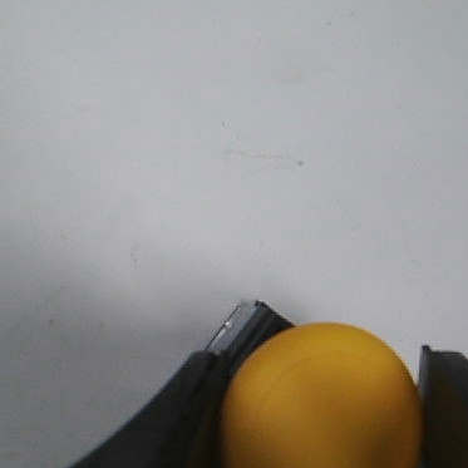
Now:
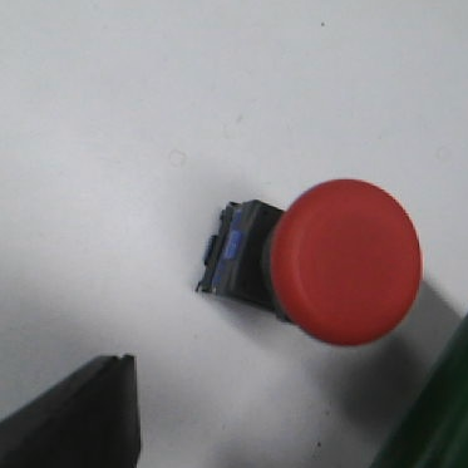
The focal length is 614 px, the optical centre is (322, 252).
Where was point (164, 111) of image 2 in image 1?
hidden
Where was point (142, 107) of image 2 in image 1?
hidden
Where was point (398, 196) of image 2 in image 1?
out of view
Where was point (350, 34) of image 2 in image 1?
out of view
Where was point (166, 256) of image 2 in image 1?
out of view
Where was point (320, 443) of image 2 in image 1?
out of view
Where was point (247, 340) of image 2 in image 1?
out of view
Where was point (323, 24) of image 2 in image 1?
out of view
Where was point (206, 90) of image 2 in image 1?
hidden
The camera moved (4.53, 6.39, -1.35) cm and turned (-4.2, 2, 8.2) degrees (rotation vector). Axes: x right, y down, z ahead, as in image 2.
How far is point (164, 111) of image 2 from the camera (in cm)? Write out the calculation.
Same point in image 1: hidden, so can't triangulate
Depth ≈ 20.4 cm
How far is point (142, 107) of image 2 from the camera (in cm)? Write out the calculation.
Same point in image 1: hidden, so can't triangulate
Depth ≈ 20.1 cm
